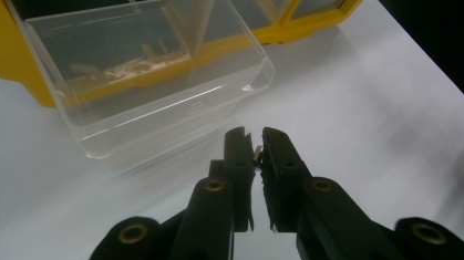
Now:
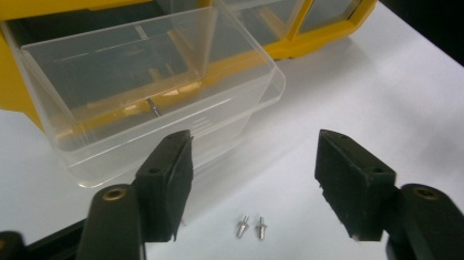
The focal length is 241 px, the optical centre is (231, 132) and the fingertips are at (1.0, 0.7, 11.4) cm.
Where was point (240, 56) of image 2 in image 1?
[232, 39]
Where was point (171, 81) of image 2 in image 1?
[164, 58]
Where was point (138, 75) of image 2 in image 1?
[132, 50]
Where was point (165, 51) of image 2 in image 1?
[159, 27]
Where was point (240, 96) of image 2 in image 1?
[233, 83]
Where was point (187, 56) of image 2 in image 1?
[181, 34]
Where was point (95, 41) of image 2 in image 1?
[93, 16]
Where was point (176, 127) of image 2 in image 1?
[175, 109]
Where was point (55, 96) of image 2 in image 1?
[53, 69]
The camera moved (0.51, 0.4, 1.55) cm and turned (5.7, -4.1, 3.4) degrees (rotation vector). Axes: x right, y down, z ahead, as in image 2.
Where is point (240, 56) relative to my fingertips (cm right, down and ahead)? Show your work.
Same point in image 1: (232, 39)
Lens distortion: small
Without the rotation = (232, 39) rotated by (-5.7, 4.1, -3.4) degrees = (244, 65)
Disparity in y = 65 − 56 = 9 px, too small to triangulate
Estimated depth ≈ 16.6 cm
Right of the camera = (x − centre x) × depth ÷ focal length = (240 − 231) × 16.6 ÷ 241 = 0.6 cm
Down from the camera = (y − centre y) × depth ÷ focal length = (56 − 132) × 16.6 ÷ 241 = -5.2 cm
Offset = (right, down, depth) − fingertips = (0.6, -5.2, 16.6) − (1.0, 0.7, 11.4) = (-0.4, -5.9, 5.2) cm
Would the fingertips close on that exact spot? no
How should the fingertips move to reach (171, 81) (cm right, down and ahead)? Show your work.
Same point in image 1: (164, 58)
Lens distortion: small
Without the rotation = (164, 58) rotated by (-5.7, 4.1, -3.4) degrees = (180, 88)
Disparity in x = 180 − 171 = 9 px, too small to triangulate
Estimated depth ≈ 21.2 cm
Right of the camera = (x − centre x) × depth ÷ focal length = (171 − 231) × 21.2 ÷ 241 = -5.3 cm
Down from the camera = (y − centre y) × depth ÷ focal length = (81 − 132) × 21.2 ÷ 241 = -4.5 cm
Offset = (right, down, depth) − fingertips = (-5.3, -4.5, 21.2) − (1.0, 0.7, 11.4) = (-6.3, -5.2, 9.8) cm
Would the fingertips close on that exact spot? no
